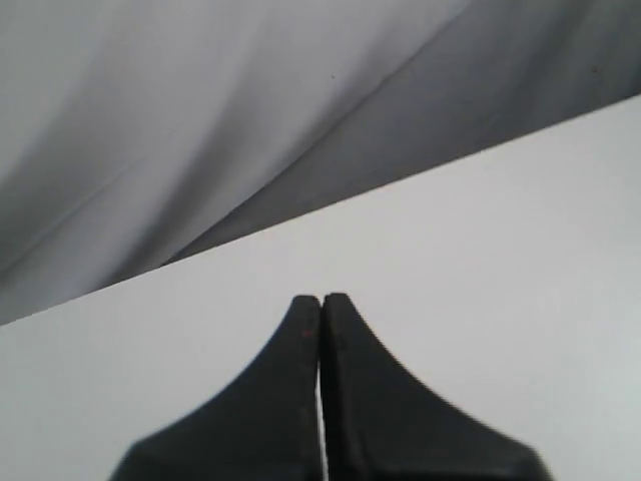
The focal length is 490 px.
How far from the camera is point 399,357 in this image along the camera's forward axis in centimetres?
48.9

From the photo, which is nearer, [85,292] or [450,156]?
[85,292]

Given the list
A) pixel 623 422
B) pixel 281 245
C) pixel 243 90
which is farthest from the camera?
pixel 243 90

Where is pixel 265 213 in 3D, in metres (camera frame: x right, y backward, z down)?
(-0.109, -1.013, -0.009)

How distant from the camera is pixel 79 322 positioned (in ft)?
2.166

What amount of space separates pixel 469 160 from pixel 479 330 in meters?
0.300

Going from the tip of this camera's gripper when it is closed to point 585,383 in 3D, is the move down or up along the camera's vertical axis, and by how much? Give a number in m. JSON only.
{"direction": "down", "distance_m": 0.108}

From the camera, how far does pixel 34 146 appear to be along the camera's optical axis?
796 millimetres

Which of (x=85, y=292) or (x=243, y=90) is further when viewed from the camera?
(x=85, y=292)

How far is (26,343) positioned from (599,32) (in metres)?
1.129

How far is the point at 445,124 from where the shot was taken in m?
1.017

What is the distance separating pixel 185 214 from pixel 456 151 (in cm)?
58.1

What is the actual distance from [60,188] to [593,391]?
2.703 ft

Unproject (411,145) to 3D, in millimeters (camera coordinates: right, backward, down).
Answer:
(192, -1023, -150)

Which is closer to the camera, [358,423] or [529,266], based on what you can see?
[358,423]

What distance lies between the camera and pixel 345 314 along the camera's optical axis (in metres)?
0.104

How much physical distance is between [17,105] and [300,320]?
81.9 cm

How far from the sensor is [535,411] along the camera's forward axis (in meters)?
0.414

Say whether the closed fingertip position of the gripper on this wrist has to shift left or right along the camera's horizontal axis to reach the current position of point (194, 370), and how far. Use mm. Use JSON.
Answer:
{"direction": "left", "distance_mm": 138}

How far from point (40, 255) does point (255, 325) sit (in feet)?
1.834

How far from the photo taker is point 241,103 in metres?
0.855

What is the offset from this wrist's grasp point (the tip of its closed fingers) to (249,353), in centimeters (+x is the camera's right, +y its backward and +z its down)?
(-7.7, -42.3, 11.6)

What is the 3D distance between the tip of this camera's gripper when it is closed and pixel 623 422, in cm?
38.1

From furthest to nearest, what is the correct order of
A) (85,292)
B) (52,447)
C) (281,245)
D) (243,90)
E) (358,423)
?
(85,292) → (243,90) → (281,245) → (52,447) → (358,423)

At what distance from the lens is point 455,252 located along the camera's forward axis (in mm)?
579

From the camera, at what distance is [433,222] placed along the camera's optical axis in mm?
627

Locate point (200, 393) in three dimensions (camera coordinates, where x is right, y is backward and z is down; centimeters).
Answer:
(-12.4, -52.0, 18.4)
